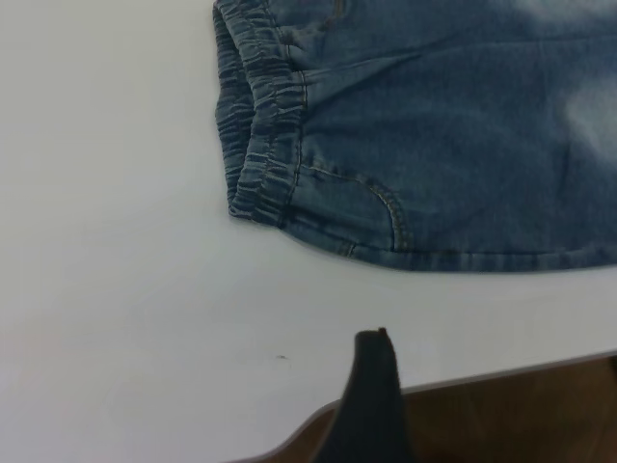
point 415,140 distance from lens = 448 mm
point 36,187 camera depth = 477 mm
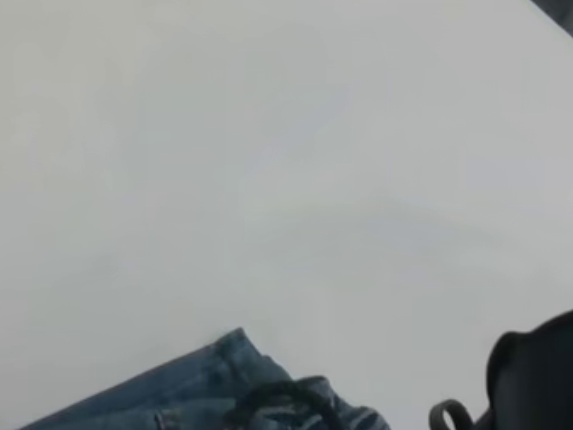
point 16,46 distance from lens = 566 mm
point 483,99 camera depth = 650 mm
